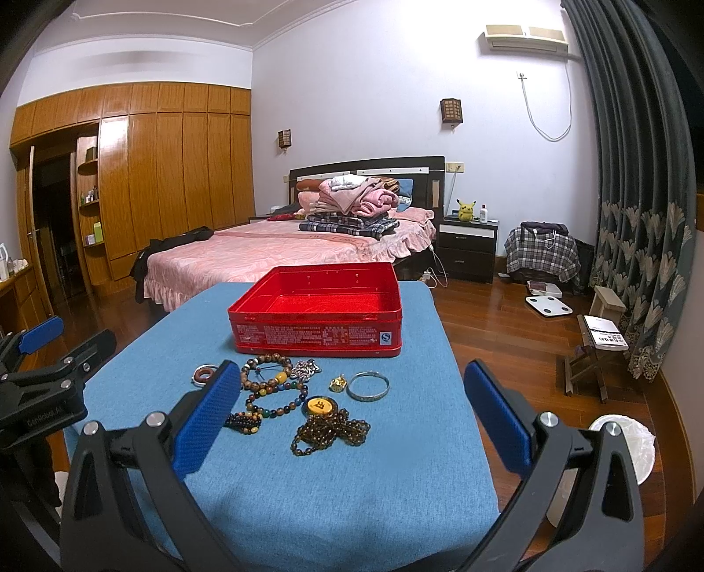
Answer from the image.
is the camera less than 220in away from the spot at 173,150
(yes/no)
yes
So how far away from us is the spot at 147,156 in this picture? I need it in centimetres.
222.8cm
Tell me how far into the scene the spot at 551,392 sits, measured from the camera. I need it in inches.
32.9in
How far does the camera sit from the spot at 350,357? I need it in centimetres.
36.7cm
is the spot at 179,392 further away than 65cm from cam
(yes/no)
no
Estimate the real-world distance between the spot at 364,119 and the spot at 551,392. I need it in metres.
2.852m
